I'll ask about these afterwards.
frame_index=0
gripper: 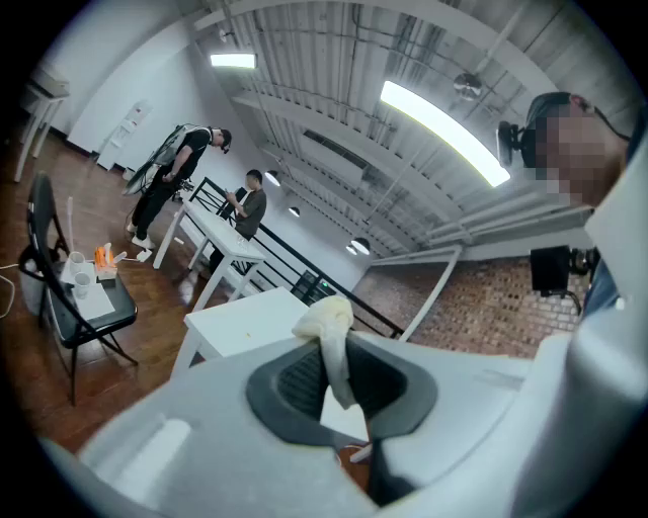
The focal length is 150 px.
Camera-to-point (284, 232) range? 465 centimetres
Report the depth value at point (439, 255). 240 centimetres
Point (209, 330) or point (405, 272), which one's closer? point (209, 330)
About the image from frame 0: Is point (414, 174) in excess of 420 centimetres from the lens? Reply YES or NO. NO
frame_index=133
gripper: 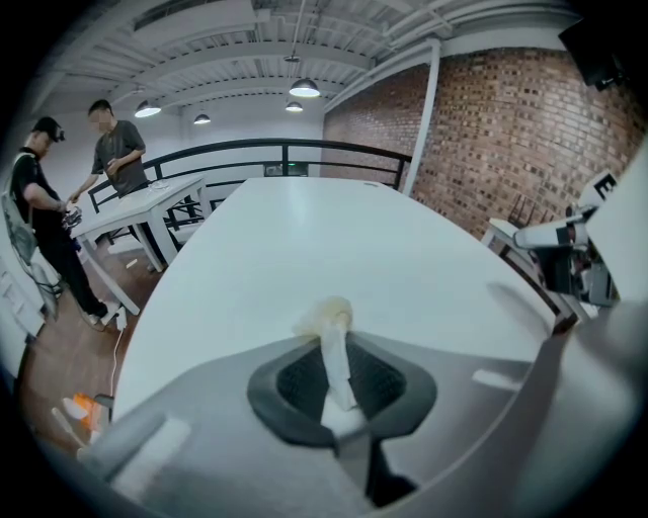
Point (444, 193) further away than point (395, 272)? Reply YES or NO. YES
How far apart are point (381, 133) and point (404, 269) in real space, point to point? 281 centimetres
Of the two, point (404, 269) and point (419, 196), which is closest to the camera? point (404, 269)
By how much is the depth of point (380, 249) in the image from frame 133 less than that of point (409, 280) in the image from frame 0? 267 centimetres
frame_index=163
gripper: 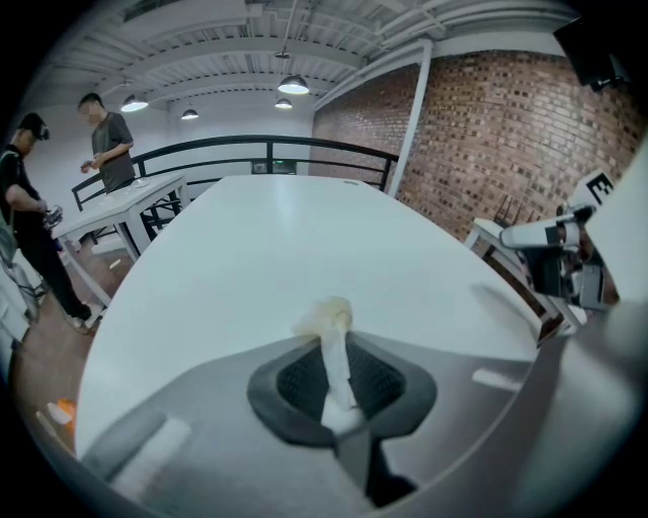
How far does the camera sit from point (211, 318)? 10 centimetres
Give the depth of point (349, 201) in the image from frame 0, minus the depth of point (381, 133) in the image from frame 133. 153 centimetres
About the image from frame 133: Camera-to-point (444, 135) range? 108 centimetres
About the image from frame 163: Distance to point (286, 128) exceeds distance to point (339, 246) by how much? 377 centimetres
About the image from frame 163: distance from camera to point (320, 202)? 34 centimetres
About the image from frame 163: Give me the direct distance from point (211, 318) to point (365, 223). 28 centimetres
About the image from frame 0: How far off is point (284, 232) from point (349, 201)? 230 centimetres
